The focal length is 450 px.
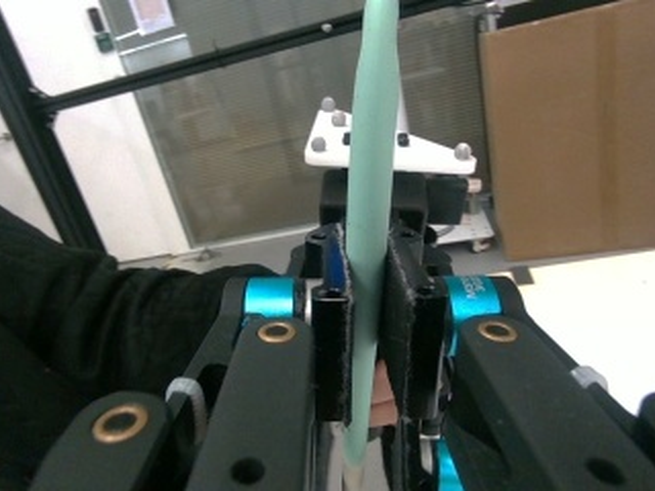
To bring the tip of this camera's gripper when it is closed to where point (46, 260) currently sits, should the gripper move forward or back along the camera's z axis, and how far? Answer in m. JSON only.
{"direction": "forward", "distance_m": 0.266}

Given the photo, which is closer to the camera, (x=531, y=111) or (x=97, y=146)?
(x=531, y=111)

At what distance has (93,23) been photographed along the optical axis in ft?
7.464

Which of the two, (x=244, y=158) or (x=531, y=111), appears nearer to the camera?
(x=531, y=111)

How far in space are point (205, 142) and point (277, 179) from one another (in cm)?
45.4

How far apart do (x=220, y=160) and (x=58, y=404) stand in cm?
230.1

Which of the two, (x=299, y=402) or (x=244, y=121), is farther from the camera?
(x=244, y=121)

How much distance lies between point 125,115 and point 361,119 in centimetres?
275.5

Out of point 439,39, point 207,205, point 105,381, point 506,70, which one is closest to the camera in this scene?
point 105,381

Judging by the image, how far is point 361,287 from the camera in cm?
9.9

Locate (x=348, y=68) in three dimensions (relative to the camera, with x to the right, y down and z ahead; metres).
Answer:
(0.108, -0.905, 2.273)

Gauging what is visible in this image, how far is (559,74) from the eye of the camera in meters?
1.504

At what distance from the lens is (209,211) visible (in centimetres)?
266.8

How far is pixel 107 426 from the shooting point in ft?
0.175

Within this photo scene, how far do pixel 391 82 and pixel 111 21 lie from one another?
8.849 ft

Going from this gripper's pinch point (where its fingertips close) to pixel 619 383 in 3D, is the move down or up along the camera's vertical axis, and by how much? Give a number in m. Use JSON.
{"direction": "down", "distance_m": 0.098}

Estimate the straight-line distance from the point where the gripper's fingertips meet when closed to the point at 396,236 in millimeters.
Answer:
17

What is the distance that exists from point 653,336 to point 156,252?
281.3 cm

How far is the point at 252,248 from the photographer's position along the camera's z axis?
262.6 cm

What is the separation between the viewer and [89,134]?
8.365ft

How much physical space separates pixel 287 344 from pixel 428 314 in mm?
28

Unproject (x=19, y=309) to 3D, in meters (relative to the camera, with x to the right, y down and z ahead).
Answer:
(-0.252, 0.053, 0.353)

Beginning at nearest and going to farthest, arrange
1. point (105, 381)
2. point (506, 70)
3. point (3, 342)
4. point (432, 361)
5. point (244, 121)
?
point (432, 361) → point (3, 342) → point (105, 381) → point (506, 70) → point (244, 121)

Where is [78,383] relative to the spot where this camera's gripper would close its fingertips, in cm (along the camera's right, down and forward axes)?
(-21.9, 11.2, 26.1)

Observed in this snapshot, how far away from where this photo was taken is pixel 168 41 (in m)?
2.269

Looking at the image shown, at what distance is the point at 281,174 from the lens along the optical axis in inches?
99.35

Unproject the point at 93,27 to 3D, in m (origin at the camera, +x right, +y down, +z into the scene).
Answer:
(-1.234, -1.149, 2.284)
